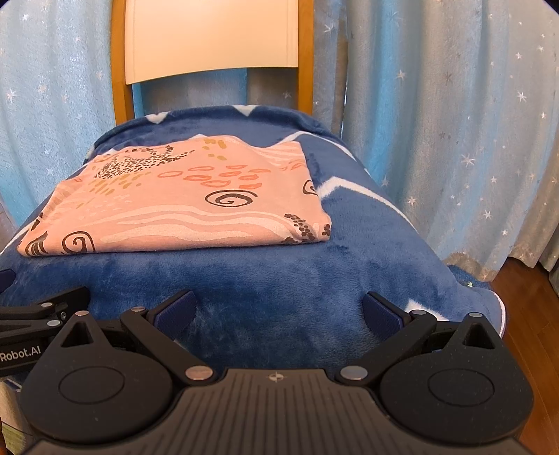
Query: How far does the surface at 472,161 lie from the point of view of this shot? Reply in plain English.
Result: The camera is 18.6 inches from the surface at 472,161.
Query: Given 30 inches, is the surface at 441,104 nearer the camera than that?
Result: yes
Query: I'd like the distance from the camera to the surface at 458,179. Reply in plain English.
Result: 19.8 inches, roughly.
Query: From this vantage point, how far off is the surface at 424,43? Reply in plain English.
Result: Estimated at 10.4 inches.
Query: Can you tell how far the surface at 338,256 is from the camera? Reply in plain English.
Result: Roughly 6.8 inches.
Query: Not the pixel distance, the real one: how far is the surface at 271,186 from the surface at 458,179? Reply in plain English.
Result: Close to 20.8 inches.
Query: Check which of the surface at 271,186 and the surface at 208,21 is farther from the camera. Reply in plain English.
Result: The surface at 208,21, I'd say.
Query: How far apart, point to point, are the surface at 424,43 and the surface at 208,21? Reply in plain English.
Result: About 13.7 inches.
